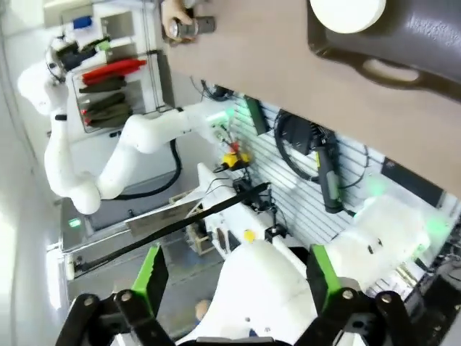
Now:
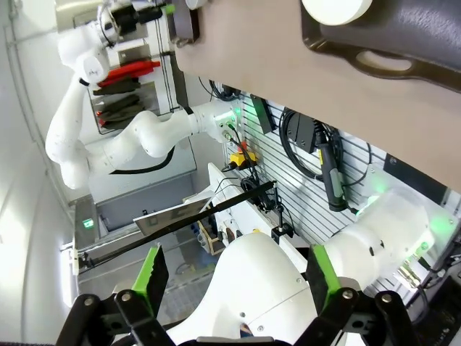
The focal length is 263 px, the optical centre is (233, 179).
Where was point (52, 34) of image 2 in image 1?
[39, 31]
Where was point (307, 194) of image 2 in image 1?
[301, 195]
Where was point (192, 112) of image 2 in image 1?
[183, 112]
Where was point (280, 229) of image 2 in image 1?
[274, 230]
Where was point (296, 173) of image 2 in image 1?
[289, 174]
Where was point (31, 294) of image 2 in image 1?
[19, 296]
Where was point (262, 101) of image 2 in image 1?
[256, 103]
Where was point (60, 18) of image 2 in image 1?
[47, 15]
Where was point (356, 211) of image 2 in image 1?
[353, 213]
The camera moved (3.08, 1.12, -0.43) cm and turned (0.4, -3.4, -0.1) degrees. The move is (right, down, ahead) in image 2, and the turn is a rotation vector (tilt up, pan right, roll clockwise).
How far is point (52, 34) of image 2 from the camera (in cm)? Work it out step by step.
Match in image 1: (39, 31)
Lens distortion: too large to triangulate
Depth by eye ≈ 266.4 cm
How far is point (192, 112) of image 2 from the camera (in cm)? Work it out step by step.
Match in image 1: (183, 112)
Lens distortion: small
With the camera's turn undone = (183, 112) rotated by (-0.4, 3.4, 0.1) degrees = (199, 114)
Disparity in x = 199 - 192 = 7 px, too small to triangulate
Depth by eye ≈ 102.0 cm
